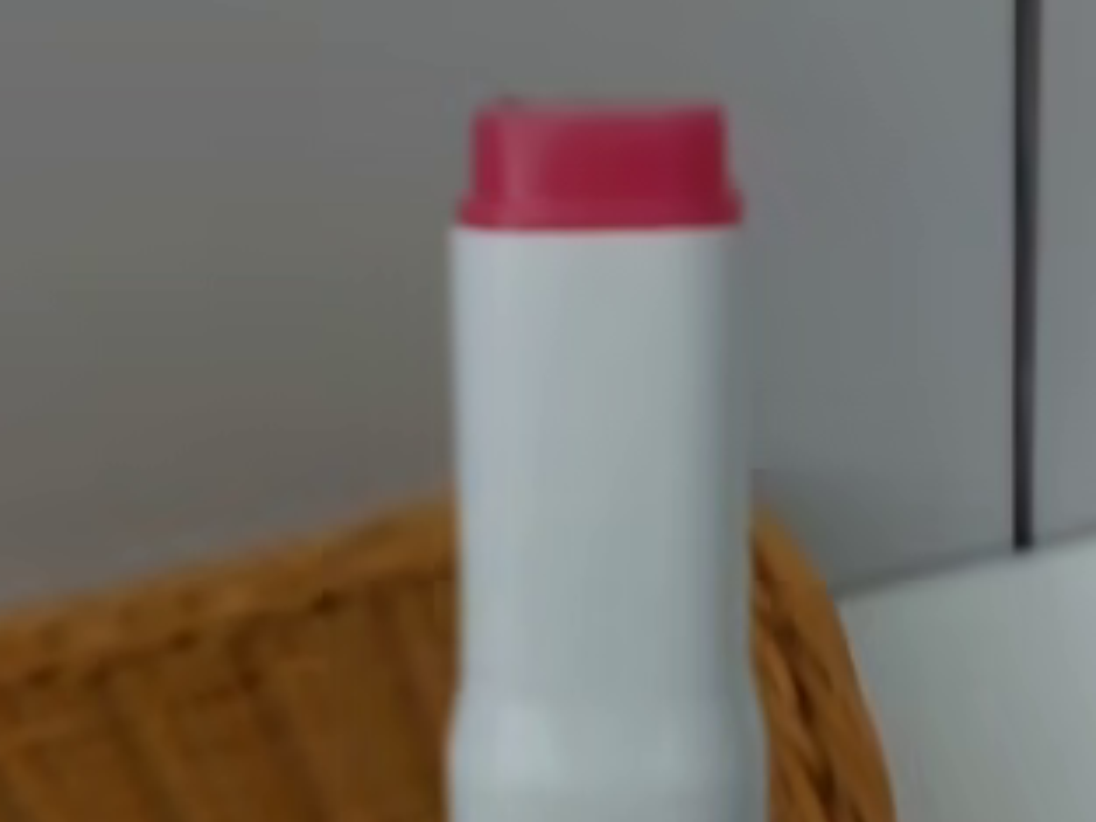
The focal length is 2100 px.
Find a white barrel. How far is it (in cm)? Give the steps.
Pixel: (604, 722)
Opposite edges: (453, 790), (765, 790)
Span in the image = 765 - 453 = 312 px
Physical span ≈ 1.5 cm
Depth = focal length × physical span / span in the image = 2100 × 1.5 / 312 = 10.1 cm
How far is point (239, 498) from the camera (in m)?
0.37
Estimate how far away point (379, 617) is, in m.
0.35
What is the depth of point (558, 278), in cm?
9.3
